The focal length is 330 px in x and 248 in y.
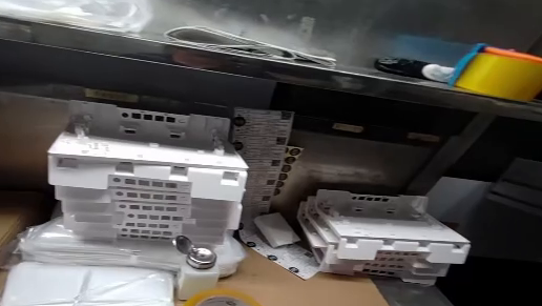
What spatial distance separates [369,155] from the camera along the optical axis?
0.681 metres

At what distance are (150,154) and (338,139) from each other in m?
0.380

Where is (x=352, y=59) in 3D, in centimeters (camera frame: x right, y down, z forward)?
(10.9, -16.5, 56.4)

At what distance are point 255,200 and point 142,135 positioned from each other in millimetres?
282

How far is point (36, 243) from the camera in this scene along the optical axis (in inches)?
16.10

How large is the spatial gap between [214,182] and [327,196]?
312 millimetres

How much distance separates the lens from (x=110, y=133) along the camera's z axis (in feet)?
1.465

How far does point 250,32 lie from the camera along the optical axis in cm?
51.4

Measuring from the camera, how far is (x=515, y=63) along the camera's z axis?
19.10 inches

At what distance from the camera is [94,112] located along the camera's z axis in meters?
0.457

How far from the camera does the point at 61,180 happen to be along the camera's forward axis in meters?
0.346

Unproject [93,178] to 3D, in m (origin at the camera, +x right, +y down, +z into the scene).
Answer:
(-0.205, 0.035, 0.359)

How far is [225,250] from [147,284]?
0.142 m

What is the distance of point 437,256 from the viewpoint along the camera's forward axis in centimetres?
57.2

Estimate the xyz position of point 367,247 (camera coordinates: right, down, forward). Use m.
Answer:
(0.160, 0.204, 0.541)

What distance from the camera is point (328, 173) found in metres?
0.683

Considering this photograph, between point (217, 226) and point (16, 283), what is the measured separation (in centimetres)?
30.1
